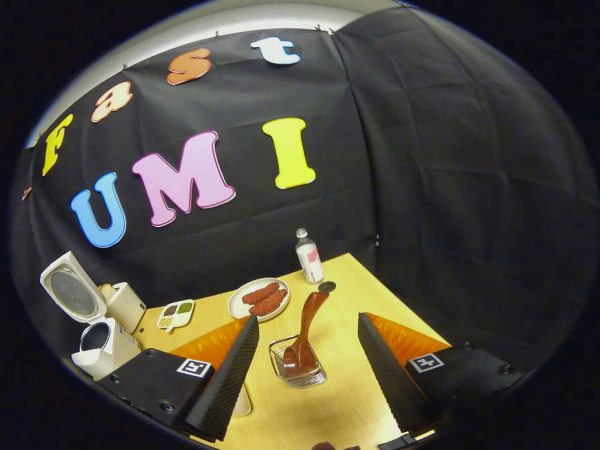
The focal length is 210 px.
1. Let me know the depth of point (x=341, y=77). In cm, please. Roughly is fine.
The depth of point (x=341, y=77) is 67 cm.
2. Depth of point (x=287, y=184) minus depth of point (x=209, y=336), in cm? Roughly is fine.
Relative to the camera, point (x=287, y=184) is deeper than point (x=209, y=336) by 62 cm.
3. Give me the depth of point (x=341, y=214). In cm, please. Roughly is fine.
From the lens, point (x=341, y=214) is about 81 cm away.
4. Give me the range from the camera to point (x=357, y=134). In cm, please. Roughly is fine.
From the viewpoint of this photo, point (x=357, y=134) is 75 cm away.
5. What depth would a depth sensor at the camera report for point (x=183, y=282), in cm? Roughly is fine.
Seen from the camera, point (x=183, y=282) lies at a depth of 71 cm.
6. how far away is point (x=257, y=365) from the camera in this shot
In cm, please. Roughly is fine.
The distance between the lens and point (x=257, y=365) is 33 cm.
